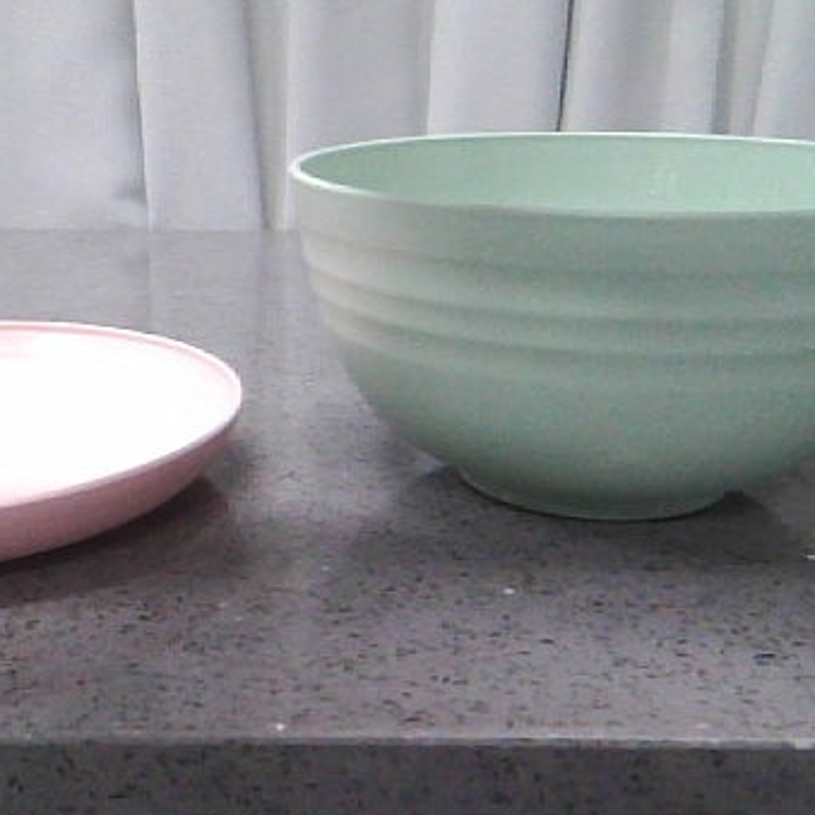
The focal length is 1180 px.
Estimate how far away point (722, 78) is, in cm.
82.4
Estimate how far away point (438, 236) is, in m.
0.286
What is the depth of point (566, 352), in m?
0.286
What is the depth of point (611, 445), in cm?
30.1
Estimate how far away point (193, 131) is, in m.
0.804
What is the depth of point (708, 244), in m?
0.267
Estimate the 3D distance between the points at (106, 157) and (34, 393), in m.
0.424
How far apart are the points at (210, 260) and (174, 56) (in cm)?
13.5
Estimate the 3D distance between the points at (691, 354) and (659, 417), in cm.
1.8
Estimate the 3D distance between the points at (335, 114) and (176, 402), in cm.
45.7
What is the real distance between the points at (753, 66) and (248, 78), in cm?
35.1
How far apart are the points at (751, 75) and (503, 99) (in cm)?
18.2
